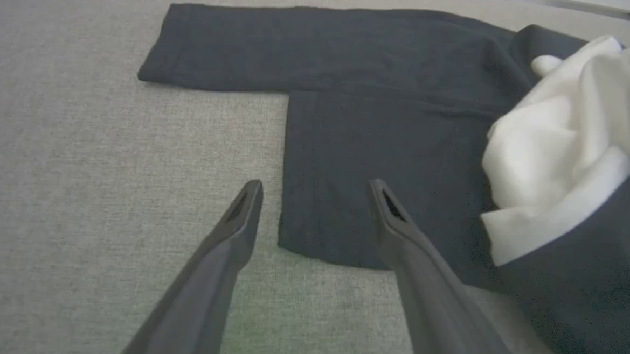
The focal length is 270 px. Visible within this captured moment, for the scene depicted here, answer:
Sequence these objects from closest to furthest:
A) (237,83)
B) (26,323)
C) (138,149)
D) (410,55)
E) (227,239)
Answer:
1. (227,239)
2. (26,323)
3. (138,149)
4. (237,83)
5. (410,55)

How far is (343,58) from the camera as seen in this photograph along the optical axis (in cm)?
19.8

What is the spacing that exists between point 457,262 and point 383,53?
0.514ft

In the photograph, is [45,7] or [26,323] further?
[45,7]

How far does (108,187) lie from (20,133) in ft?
0.24

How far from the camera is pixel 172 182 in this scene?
0.14 metres

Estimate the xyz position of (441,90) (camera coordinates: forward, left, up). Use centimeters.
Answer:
(19.0, -9.0, 6.2)

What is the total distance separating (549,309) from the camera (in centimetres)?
11.4

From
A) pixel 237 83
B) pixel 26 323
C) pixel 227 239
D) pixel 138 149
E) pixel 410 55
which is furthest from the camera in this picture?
pixel 410 55

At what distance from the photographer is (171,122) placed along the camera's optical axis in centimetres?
15.8

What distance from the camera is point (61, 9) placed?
19.7cm

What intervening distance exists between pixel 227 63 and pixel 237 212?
131 mm

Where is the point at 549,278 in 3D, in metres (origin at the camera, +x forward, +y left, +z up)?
(0.111, -0.097, -0.042)

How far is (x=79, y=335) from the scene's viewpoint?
0.11 m

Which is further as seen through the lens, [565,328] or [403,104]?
[403,104]

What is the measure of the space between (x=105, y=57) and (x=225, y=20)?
0.09 m

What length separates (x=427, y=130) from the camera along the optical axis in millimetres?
170

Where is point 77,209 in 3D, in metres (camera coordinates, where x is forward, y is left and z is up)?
(0.130, 0.122, -0.017)

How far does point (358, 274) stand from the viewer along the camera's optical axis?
13.3cm

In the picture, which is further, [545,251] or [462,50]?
[462,50]

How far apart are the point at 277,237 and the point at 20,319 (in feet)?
0.39

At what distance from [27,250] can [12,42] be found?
6.76 inches

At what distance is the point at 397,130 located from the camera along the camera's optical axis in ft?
0.55
